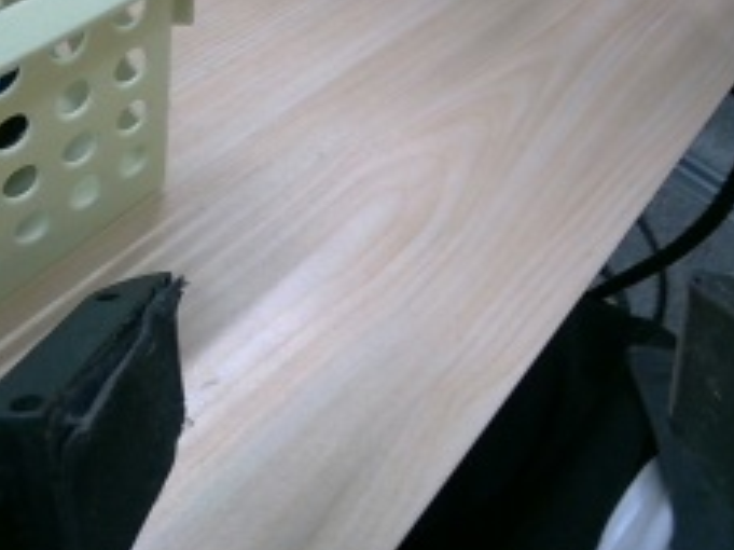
Find the depth of the point at (379, 24).
268 millimetres.
Find the real distance, not the image one, between the point at (405, 27) and the point at (409, 202).
89 millimetres.
What's the distance between the point at (205, 467) and the point at (37, 477)?
102 millimetres.
What depth does the camera see the point at (405, 27) at?
271 millimetres.
Of the point at (609, 108) and the point at (37, 477), which one is farther from the camera?
The point at (609, 108).
Of the point at (409, 202) and the point at (205, 467), is the latter farther from the camera? (Y/N)
N.
Tell me how far it is between the point at (664, 92) and the point at (379, 24).
120 millimetres.
